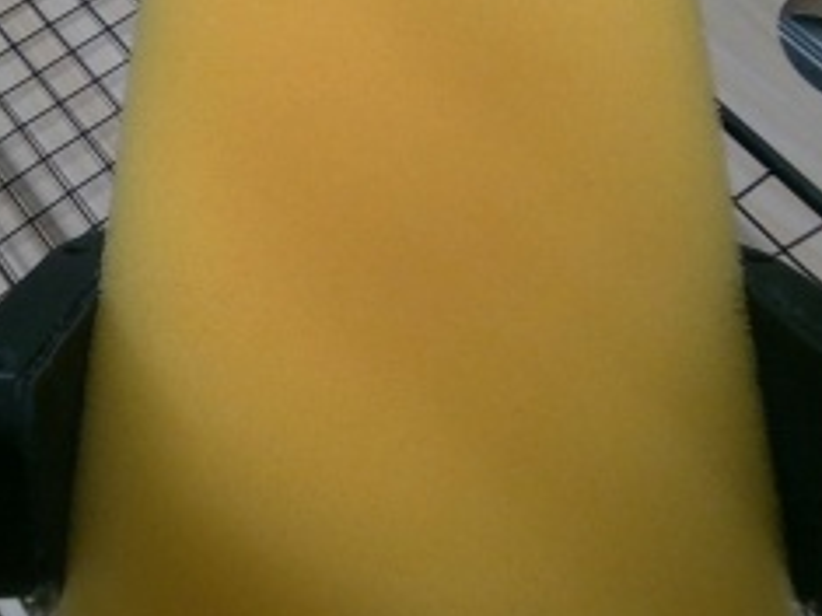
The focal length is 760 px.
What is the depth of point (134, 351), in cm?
7.3
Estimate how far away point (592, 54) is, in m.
0.083
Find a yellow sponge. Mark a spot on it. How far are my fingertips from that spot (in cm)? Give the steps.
Where the fingertips would meet: pixel (387, 260), depth: about 11.2 cm
Yellow sponge: pixel (417, 257), depth: about 7.6 cm
Ahead = object depth - fingertip depth = 7.6 - 11.2 = -3.6 cm
Right of the fingertips: about 0.0 cm
Down from the fingertips: about -0.2 cm
Straight-line distance = sqrt(ahead^2 + right^2 + down^2) = sqrt((-3.6)^2 + 0.0^2 + (-0.2)^2) = 3.6 cm
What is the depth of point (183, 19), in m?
0.083
